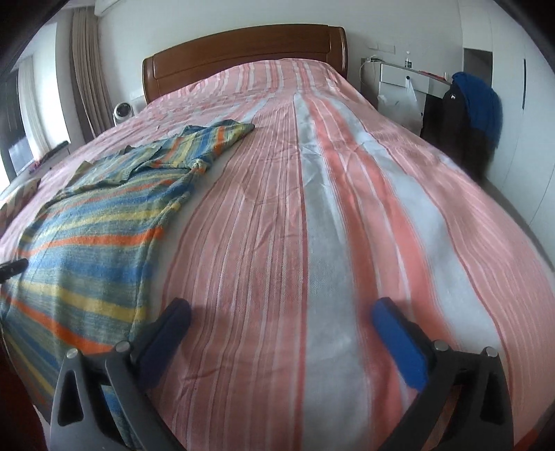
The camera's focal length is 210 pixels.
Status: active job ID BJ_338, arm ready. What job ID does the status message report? The reported job ID is BJ_338.
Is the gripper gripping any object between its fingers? No, the gripper's fingers are open with nothing held between them.
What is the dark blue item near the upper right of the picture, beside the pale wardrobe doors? It is a piece of dark blue fabric, draped over something.
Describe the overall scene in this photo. The photo shows a bedroom with a large bed covered in striped bedding and a multicoloured striped cloth item laid on one side. There are curtains on the left and pale furniture on the right. Two dark gripper fingers reach in from the bottom of the picture.
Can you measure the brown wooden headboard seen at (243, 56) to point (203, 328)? The distance separating the brown wooden headboard seen at (243, 56) and point (203, 328) is roughly 1635 mm.
